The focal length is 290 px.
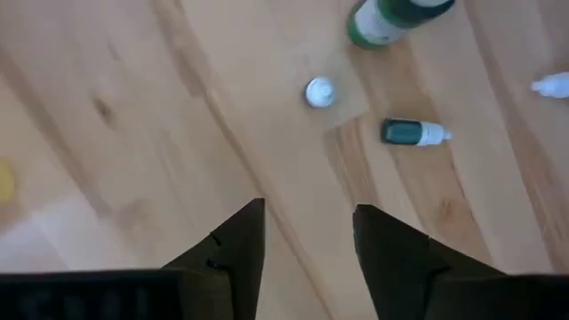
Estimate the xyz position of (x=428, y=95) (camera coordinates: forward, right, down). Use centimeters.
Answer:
(20.8, 10.3, -4.9)

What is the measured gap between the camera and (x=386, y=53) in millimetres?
202

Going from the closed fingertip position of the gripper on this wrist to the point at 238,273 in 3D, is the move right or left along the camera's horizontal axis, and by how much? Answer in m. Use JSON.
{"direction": "left", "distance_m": 0.021}

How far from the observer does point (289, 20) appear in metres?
0.20

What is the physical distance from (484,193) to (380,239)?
19.1 centimetres

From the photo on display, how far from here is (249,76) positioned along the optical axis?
20.1 centimetres

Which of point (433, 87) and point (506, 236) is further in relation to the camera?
point (506, 236)

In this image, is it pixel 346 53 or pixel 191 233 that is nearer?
pixel 346 53

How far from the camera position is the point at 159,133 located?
207 mm

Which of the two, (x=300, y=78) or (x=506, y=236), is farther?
(x=506, y=236)

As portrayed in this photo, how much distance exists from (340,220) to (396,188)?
50 mm

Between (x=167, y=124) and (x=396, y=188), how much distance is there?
17.7cm

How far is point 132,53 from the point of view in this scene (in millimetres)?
195

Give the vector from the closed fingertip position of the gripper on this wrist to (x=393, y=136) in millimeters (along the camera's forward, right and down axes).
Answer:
(87, 63, -37)

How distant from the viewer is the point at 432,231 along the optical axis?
0.754 ft

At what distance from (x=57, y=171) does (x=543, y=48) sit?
14.33 inches

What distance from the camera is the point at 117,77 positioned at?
0.20 m

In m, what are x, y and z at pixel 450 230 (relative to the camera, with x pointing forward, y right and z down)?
(0.231, 0.132, 0.055)

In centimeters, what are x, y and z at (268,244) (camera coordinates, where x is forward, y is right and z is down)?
(22.7, -1.4, 6.4)

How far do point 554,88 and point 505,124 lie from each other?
0.04 m

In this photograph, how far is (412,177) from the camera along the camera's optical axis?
0.22m

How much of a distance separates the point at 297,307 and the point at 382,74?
0.20 meters

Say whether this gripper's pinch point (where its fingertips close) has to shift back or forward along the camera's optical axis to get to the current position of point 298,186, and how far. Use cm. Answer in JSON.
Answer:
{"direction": "forward", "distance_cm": 10.9}

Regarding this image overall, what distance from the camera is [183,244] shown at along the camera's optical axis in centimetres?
22.4

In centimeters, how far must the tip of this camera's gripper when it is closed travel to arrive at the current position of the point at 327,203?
11.5
